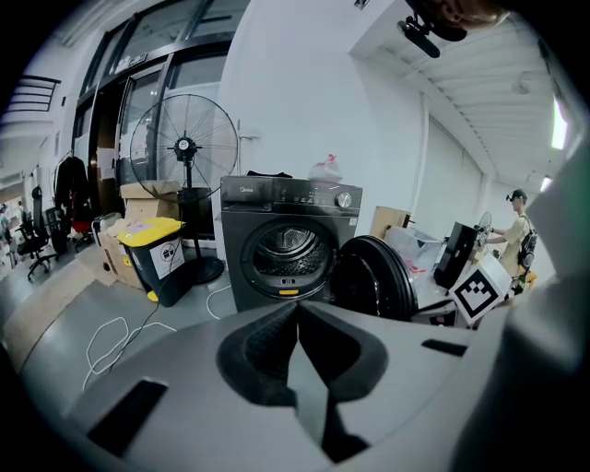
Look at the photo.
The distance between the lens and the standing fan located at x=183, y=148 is 69.3 centimeters.
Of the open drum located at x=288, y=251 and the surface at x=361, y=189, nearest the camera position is the surface at x=361, y=189.
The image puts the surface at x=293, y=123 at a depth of 102.2 centimeters.
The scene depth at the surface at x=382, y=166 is 128.5 centimeters.
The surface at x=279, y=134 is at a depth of 103.9 centimeters.
